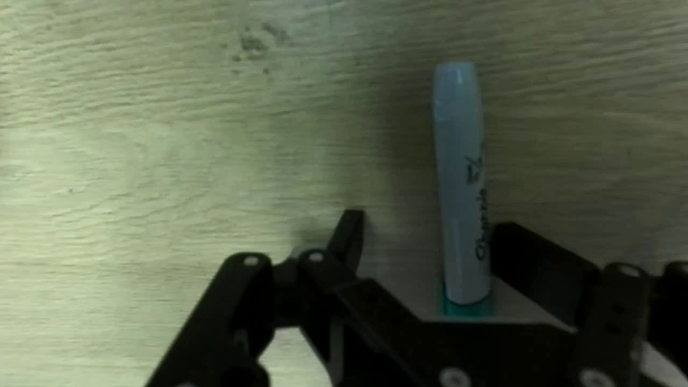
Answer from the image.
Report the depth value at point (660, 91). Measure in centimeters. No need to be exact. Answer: 13 centimeters.
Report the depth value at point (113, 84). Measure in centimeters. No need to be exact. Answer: 15 centimeters.
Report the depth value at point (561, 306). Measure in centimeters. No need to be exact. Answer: 14 centimeters.
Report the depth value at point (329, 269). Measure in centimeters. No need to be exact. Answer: 11 centimeters.
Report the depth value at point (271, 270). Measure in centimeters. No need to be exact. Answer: 12 centimeters.
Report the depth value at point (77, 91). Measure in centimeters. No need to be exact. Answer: 15 centimeters.
